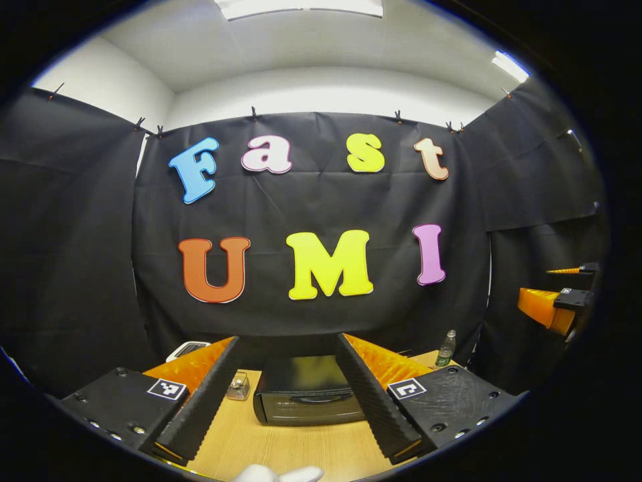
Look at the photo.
(1) depth from camera for the spot at pixel (164, 197)
1: 25.7 cm
2: 43.2 cm
3: 121.6 cm
4: 72.5 cm
Solution: 4
(2) depth from camera for the spot at pixel (351, 286)
1: 42.7 cm
2: 22.8 cm
3: 79.9 cm
Solution: 3
(3) depth from camera for the spot at pixel (341, 390)
1: 35.1 cm
2: 16.7 cm
Solution: 1
(4) depth from camera for the spot at pixel (385, 159)
1: 88.2 cm
2: 32.5 cm
3: 19.7 cm
4: 53.5 cm
Solution: 1
(5) depth from camera for the spot at pixel (168, 185)
1: 73.8 cm
2: 20.5 cm
3: 38.9 cm
4: 10.8 cm
Solution: 1
(6) depth from camera for the spot at pixel (305, 197)
1: 253.7 cm
2: 45.9 cm
3: 143.5 cm
4: 81.1 cm
Solution: 4
(7) The spot at pixel (114, 258) — depth?
1: 85.5 cm
2: 52.2 cm
Solution: 2
(8) If you stretched a string from the spot at pixel (341, 390) straight to the spot at pixel (164, 197), how long would it be?
1: 155.7 cm
2: 240.9 cm
3: 100.6 cm
Solution: 3
